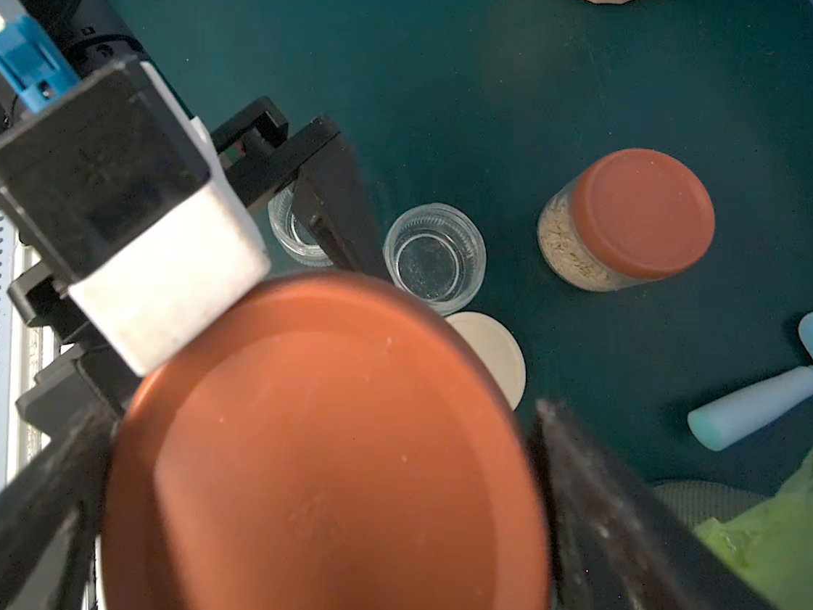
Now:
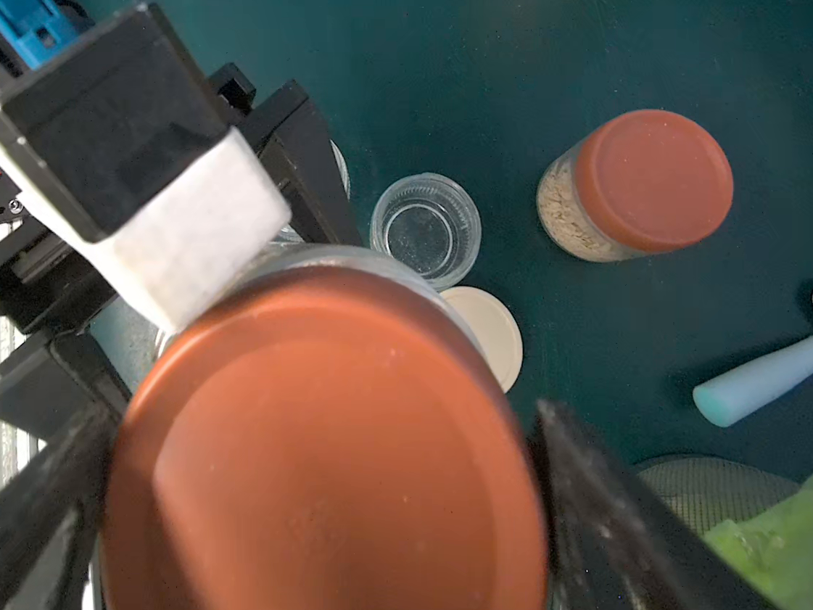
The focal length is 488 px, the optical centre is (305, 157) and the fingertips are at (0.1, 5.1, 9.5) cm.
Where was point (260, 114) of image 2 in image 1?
[291, 147]
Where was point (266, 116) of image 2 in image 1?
[296, 149]
